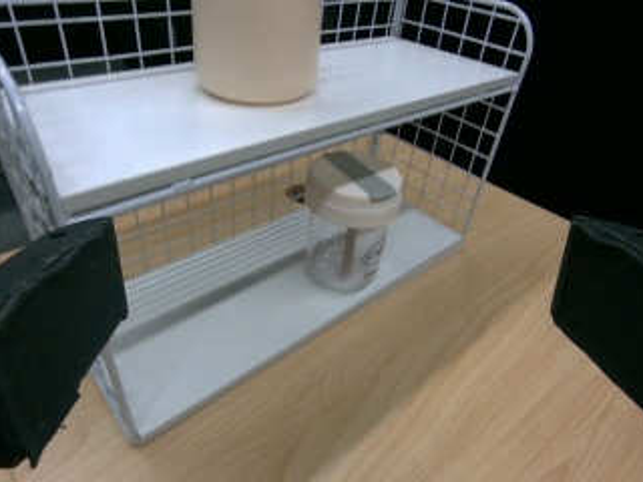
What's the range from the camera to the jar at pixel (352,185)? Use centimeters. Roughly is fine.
Roughly 35 centimeters from the viewpoint.
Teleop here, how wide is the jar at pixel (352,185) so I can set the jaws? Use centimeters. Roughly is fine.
About 6 centimeters.
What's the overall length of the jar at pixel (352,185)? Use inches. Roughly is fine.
I'd guess 5 inches.
